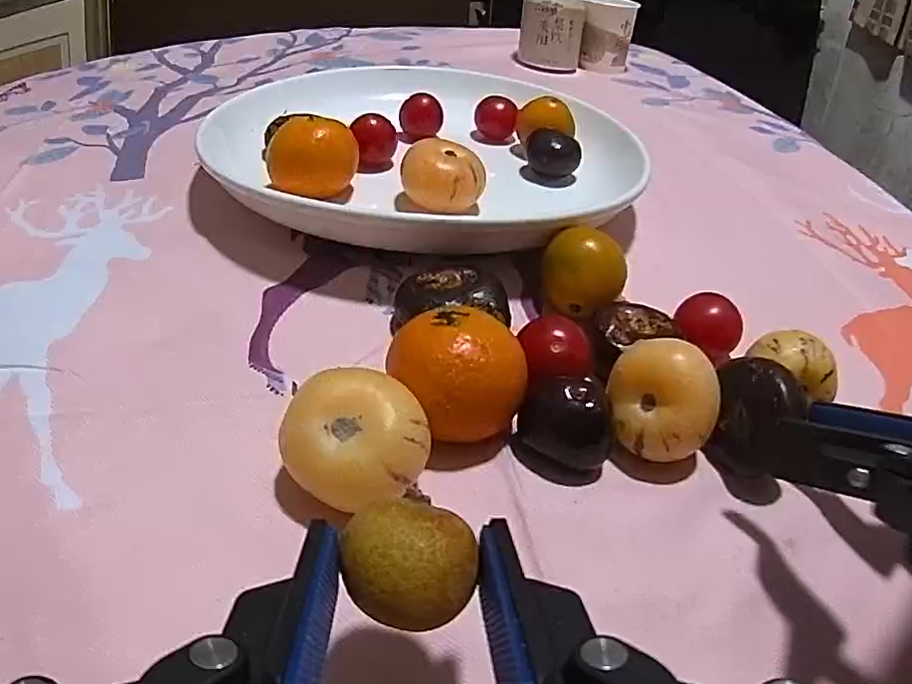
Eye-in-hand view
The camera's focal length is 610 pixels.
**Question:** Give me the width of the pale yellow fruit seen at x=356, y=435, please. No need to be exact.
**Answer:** Around 4cm across.

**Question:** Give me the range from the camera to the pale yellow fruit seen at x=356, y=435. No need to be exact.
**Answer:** It's roughly 16cm from the lens.

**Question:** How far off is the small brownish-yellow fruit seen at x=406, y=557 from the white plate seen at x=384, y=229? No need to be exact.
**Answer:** Around 16cm, point to point.

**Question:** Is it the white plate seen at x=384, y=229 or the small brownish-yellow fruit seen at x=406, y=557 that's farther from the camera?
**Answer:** The white plate is deeper.

